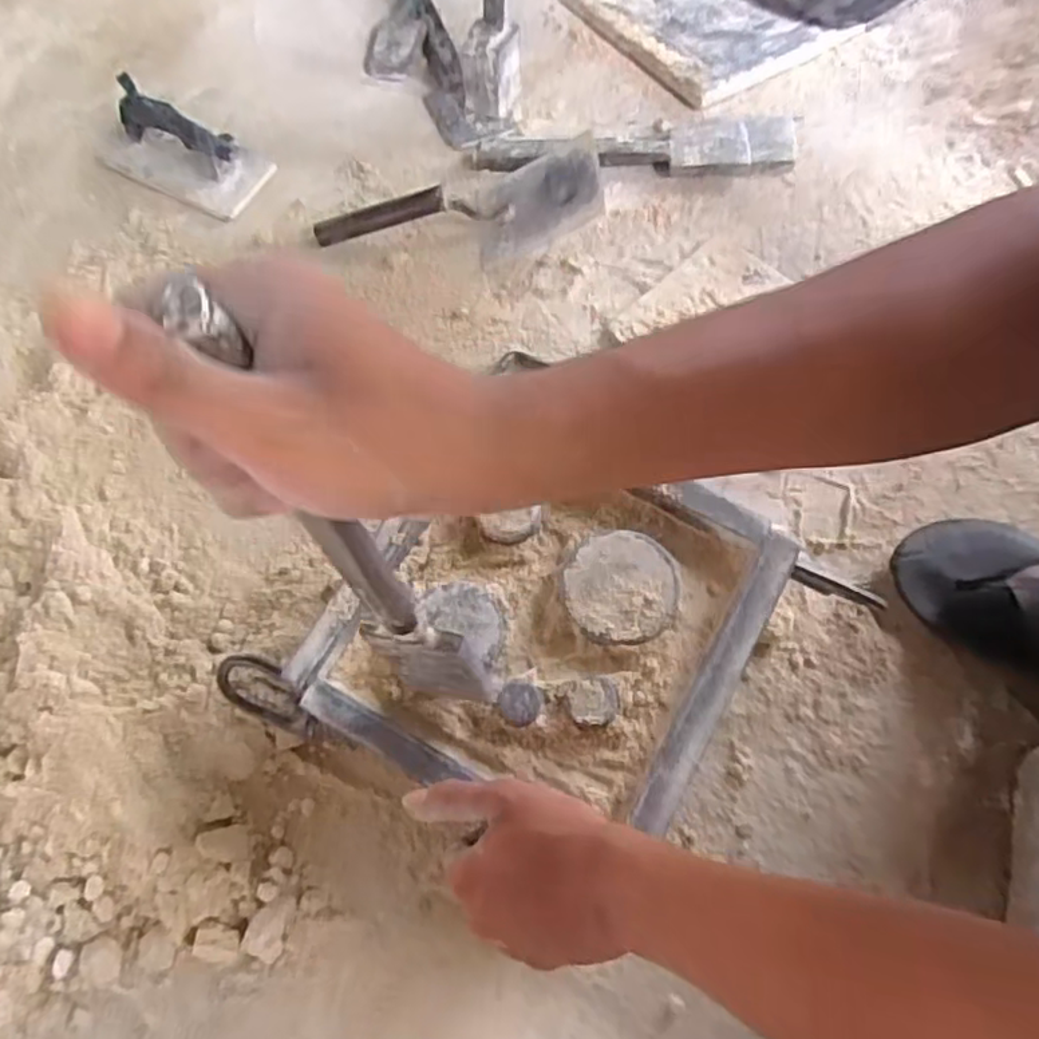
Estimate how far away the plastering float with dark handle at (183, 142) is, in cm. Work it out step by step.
Opposite edges: (116, 79), (275, 173)
True size ≈ 19.1 cm
Apparent size = √((275 - 116)² + (173 - 79)²) = 185 px
Focal length ≈ 780 px
Distance = focal length × true size / apparent size = 780 × 19.1 / 185 = 80.5 cm
